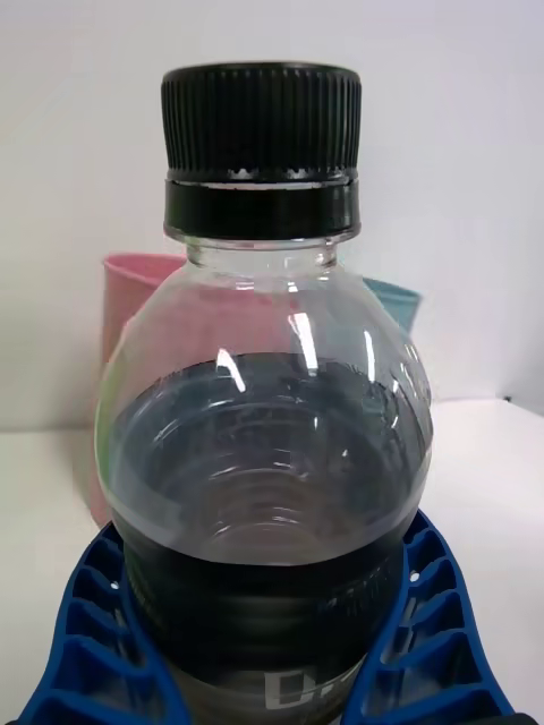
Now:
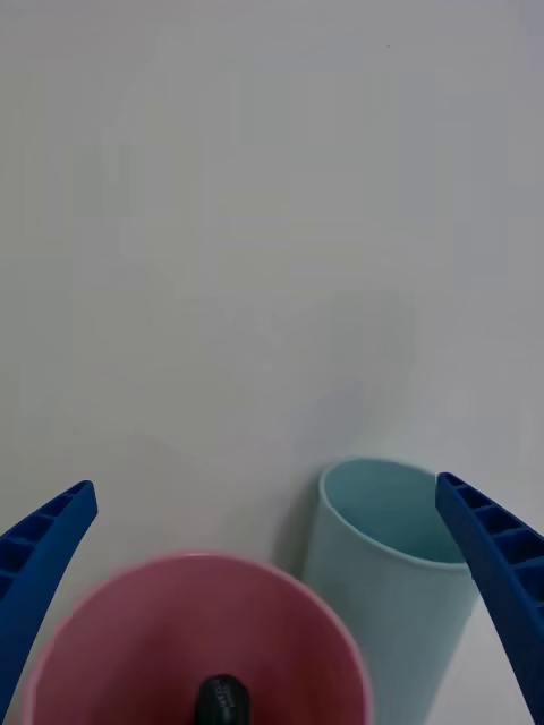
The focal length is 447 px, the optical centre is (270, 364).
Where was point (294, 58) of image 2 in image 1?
out of view
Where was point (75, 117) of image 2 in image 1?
out of view
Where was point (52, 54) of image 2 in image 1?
out of view
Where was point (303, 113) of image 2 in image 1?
out of view
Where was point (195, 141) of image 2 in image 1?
out of view
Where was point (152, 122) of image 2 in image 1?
out of view
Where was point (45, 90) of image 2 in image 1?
out of view
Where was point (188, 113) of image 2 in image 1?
out of view
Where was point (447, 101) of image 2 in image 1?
out of view
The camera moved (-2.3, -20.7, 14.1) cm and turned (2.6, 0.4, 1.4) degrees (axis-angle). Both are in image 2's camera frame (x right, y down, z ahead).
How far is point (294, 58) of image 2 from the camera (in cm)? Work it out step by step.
Match in image 1: out of view, so can't triangulate
Depth by eye ≈ 34.5 cm
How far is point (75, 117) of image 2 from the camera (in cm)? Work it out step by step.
Match in image 1: out of view, so can't triangulate
Depth by eye ≈ 29.8 cm
